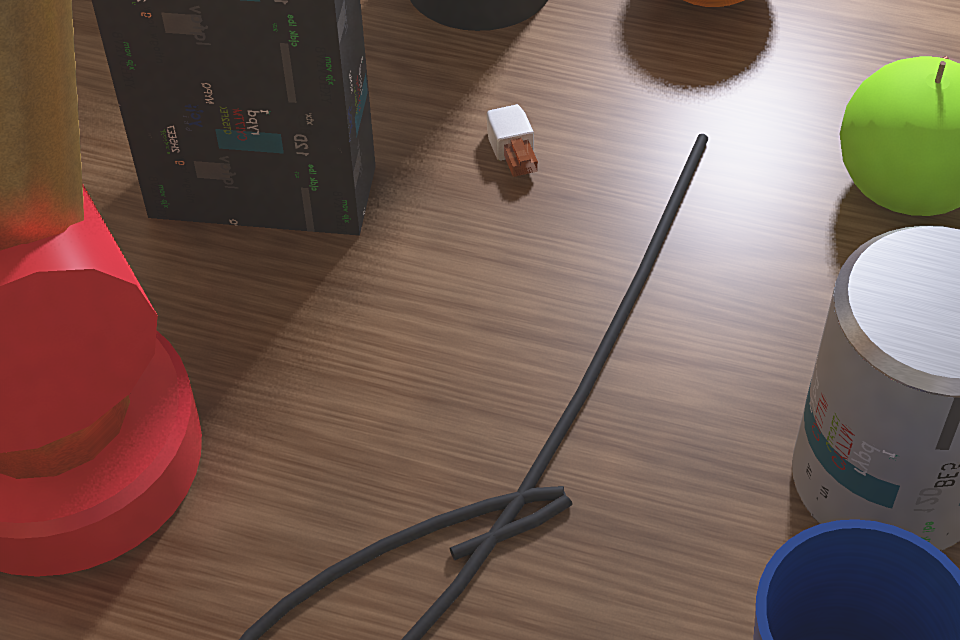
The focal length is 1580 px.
The physical width of the plug located at (512, 139) comes out to 20 mm.
